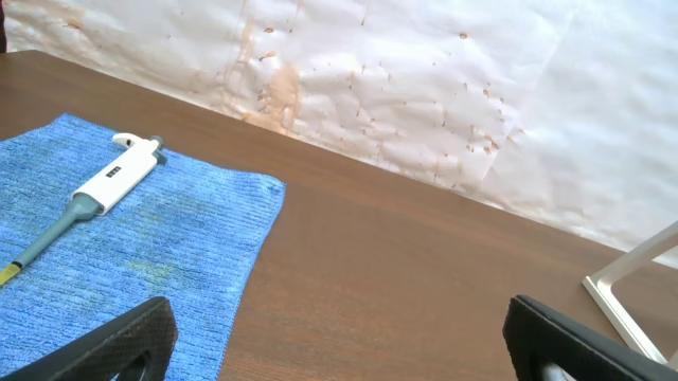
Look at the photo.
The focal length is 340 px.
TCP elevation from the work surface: 17 cm.
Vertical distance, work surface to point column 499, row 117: 15 cm.
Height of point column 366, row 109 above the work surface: 9 cm.
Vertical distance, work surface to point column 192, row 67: 6 cm.
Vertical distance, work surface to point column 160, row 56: 6 cm.
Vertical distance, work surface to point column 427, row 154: 5 cm.
